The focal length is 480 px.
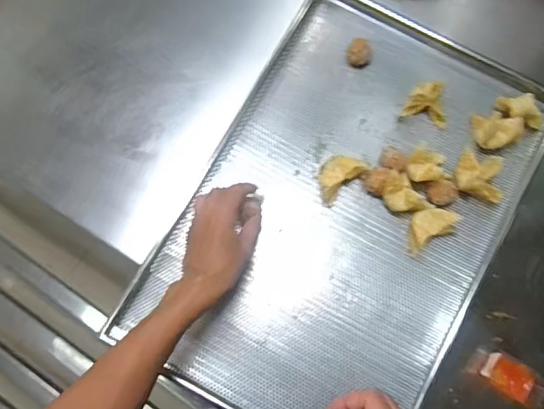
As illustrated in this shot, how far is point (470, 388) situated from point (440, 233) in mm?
239

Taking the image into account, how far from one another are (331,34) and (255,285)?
1.319 ft

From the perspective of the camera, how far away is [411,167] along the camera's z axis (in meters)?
0.673

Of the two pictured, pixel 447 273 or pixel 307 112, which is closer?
pixel 447 273

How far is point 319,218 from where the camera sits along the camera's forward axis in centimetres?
69.5

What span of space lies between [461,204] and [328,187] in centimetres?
20.3

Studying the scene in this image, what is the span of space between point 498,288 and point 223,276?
1.379ft

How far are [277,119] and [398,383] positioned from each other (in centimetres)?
41.4

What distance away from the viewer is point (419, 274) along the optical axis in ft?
2.179

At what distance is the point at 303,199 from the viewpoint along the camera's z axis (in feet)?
2.299

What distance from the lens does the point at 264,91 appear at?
0.727 meters

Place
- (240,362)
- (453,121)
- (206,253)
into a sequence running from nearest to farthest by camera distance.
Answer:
(206,253) < (240,362) < (453,121)

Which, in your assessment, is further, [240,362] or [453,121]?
[453,121]

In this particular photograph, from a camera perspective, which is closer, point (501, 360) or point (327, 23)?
point (501, 360)

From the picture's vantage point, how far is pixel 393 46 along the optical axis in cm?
74.9

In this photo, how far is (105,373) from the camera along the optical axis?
45.3 cm

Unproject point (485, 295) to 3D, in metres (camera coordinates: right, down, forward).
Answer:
(0.320, 0.137, 0.695)

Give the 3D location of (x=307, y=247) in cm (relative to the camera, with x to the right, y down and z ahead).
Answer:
(5.2, 6.2, 68.7)

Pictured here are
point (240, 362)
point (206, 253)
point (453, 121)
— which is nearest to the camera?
point (206, 253)

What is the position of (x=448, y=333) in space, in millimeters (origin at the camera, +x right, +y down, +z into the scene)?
(236, 172, 617)

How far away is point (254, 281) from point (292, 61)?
0.337 meters

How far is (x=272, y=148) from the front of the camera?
2.321ft

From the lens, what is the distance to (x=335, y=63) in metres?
0.743
